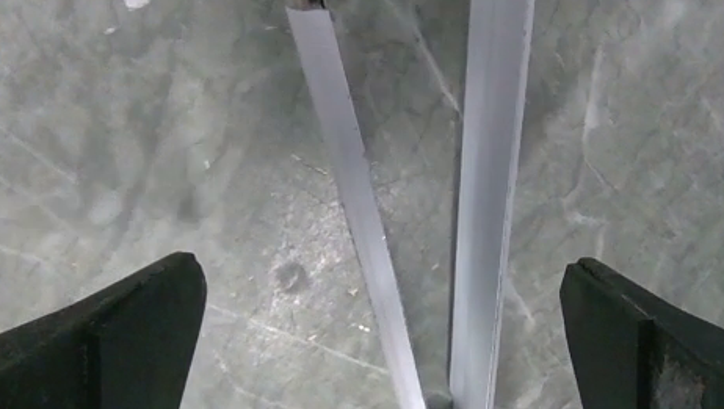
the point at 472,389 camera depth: 8 in
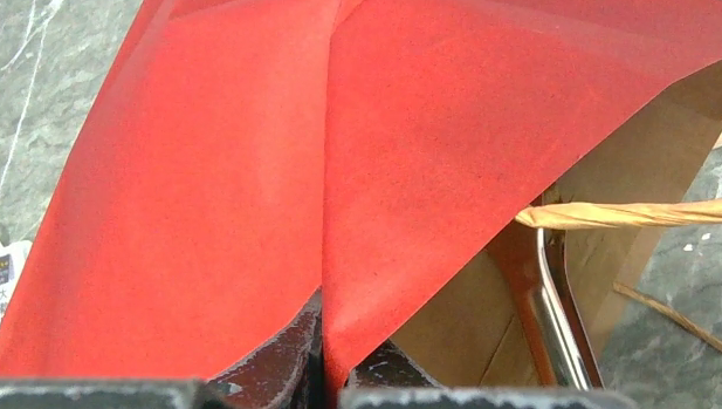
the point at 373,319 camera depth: 4 in
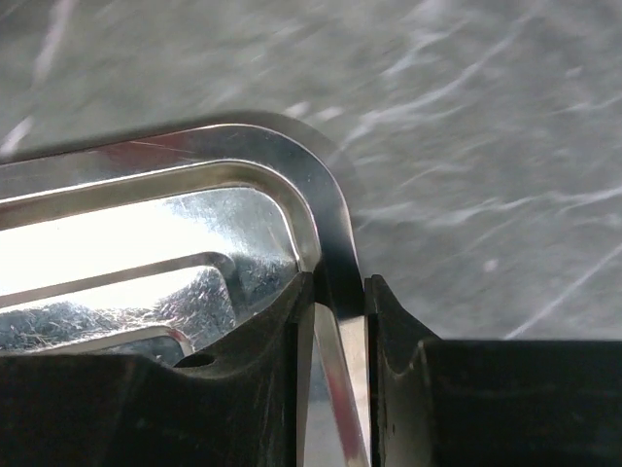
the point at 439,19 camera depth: 5 in
